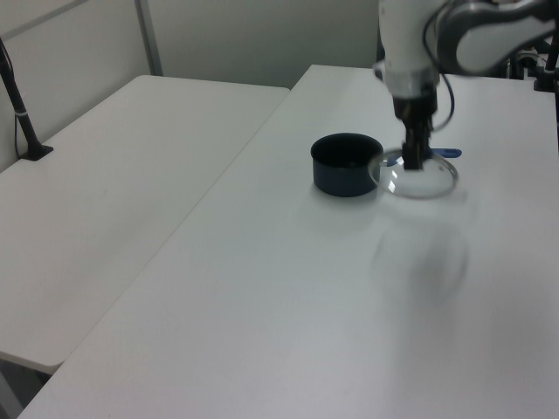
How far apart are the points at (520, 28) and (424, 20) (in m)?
0.14
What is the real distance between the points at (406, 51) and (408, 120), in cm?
12.9
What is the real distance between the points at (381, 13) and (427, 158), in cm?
32.3
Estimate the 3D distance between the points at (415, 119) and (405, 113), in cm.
2.0
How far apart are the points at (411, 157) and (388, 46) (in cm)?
20.2
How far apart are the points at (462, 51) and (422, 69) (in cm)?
11.7
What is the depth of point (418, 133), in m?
0.94
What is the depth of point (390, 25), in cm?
82.3
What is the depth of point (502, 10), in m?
0.73
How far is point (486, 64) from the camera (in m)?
0.75
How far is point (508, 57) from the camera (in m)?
0.76
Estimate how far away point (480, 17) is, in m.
0.73
